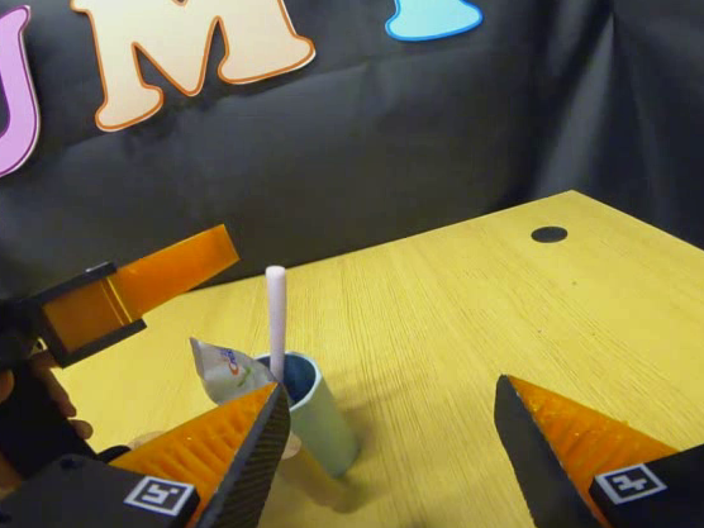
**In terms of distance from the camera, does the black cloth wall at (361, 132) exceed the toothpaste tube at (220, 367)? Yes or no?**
Yes.

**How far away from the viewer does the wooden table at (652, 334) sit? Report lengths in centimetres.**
30.7 cm.

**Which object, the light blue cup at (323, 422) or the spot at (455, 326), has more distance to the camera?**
The spot at (455, 326).

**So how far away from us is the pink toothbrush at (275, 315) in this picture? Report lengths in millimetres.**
257 mm.

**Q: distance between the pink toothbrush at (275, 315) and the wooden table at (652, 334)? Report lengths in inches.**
13.4 in.

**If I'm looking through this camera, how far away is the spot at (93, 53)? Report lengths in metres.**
0.452 m.

